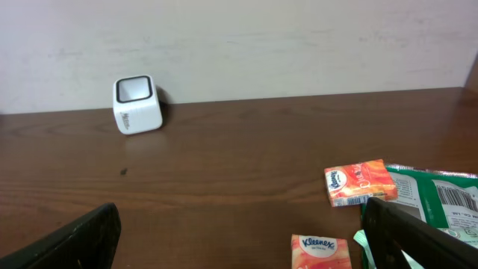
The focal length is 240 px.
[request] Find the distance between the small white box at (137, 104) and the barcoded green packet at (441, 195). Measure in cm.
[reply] approx. 50 cm
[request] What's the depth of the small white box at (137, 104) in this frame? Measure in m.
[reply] approx. 0.48 m
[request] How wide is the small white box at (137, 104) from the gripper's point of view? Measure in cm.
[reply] approx. 9 cm
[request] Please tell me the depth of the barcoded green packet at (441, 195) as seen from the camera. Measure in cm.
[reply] approx. 29 cm
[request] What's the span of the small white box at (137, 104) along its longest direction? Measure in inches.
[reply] approx. 5 in
